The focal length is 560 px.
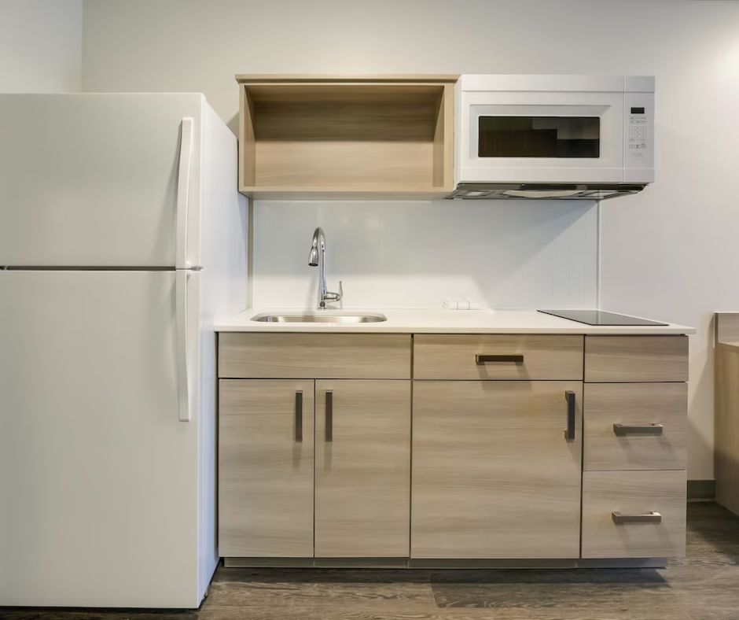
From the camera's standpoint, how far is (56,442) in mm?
1676

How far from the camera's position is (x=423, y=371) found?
1.88 metres

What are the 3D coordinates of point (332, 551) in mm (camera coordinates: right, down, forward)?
(-127, 821, 1898)

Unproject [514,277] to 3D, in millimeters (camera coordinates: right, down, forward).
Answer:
(647, -146, 2496)

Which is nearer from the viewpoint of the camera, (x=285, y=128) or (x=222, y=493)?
(x=222, y=493)

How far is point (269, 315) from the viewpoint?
2.31 meters

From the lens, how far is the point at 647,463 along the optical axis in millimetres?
1892

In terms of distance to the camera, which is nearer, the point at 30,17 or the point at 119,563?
the point at 119,563

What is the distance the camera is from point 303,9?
2459 mm

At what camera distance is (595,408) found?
1.89 meters

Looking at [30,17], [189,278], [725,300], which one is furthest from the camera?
[725,300]

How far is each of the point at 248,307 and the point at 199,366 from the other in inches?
32.0

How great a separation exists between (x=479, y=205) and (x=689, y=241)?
0.97m

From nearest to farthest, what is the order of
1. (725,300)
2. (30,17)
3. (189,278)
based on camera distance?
(189,278) → (30,17) → (725,300)

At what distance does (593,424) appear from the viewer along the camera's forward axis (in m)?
1.89

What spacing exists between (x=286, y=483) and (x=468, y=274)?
3.95 ft

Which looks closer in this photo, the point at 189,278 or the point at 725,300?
the point at 189,278

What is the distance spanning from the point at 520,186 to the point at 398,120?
2.05ft

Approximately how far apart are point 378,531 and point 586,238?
1551 millimetres

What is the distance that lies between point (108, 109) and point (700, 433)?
8.91ft

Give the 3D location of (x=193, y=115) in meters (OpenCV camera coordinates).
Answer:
(-0.52, -0.57, 1.65)

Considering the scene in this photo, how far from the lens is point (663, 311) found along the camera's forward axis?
2543mm

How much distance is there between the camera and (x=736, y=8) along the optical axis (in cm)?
249
